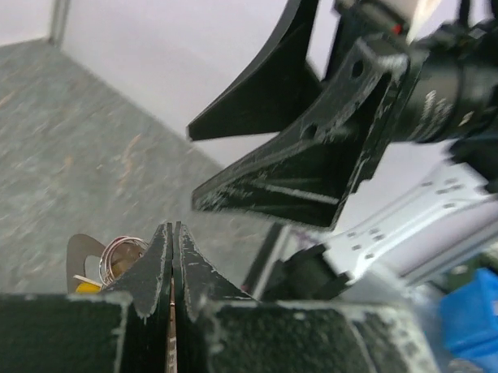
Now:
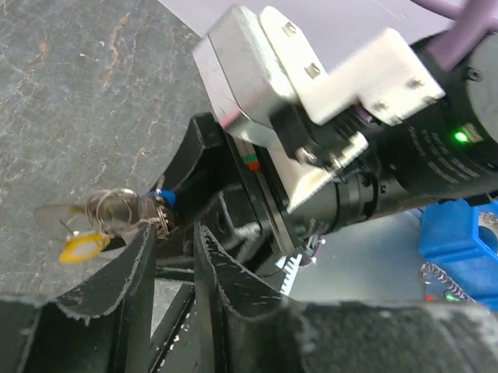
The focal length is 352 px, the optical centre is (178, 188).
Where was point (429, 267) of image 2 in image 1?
[460, 365]
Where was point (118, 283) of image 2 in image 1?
on the gripper
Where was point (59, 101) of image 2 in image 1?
[79, 204]
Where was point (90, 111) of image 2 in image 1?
[106, 212]
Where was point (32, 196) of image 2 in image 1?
[51, 287]
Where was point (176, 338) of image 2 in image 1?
out of view
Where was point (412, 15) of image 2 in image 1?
hidden
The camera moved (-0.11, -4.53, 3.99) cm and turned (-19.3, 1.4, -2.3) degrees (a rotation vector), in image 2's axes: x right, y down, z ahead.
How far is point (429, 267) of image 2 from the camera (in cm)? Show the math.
Match in image 1: (460, 365)
Lens distortion: small
Without the rotation = (460, 365) rotated by (19.3, -1.4, 2.3) degrees = (414, 241)
Parallax in y = 241 - 267 = -26 px
Pixels from centre = 241 - 188 = 53 px
Depth = (focal length · move down - pixels from centre · move ahead) / parallax = (352 · (-4.53) - 53 · 3.99) / (-26) = (-1594.56 - 211.47) / (-26) = -1806.03 / (-26) = 69.5 cm
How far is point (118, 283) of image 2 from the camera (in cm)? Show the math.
Match in image 1: it moves with the camera, so can't triangulate
Estimated depth ≈ 8.5 cm
